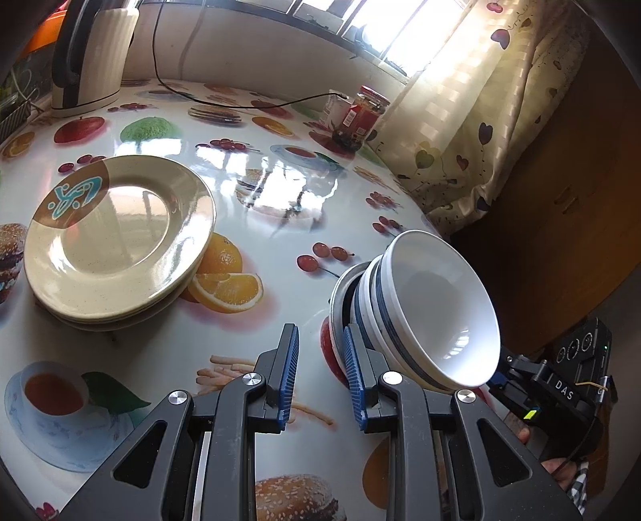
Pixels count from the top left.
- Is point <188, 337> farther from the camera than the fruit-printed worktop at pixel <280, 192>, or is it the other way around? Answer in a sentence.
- Seen from the camera, of point <188, 337> and the fruit-printed worktop at pixel <280, 192> the further one is the fruit-printed worktop at pixel <280, 192>.
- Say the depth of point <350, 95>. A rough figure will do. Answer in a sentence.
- The distance from the camera to point <350, 95> is 55 cm.
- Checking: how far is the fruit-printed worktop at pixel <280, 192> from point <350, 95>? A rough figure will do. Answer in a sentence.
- Between the fruit-printed worktop at pixel <280, 192> and point <350, 95>, the distance is 51 cm.
